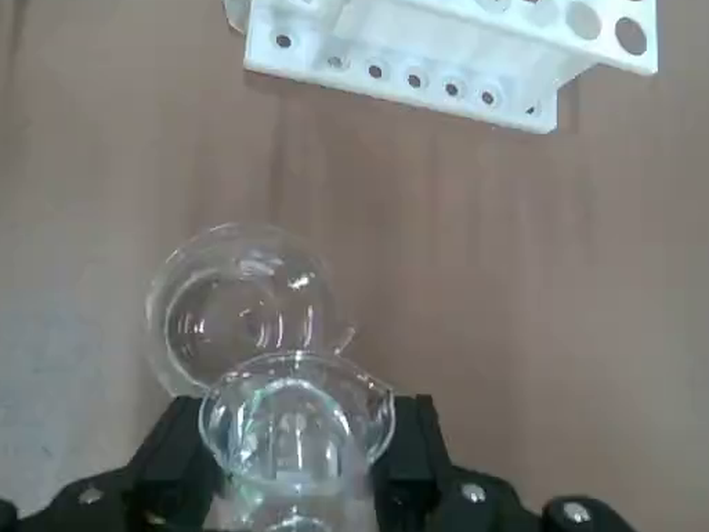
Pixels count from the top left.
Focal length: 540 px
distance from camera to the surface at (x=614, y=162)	0.404 m
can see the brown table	YES
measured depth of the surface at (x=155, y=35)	0.311 m
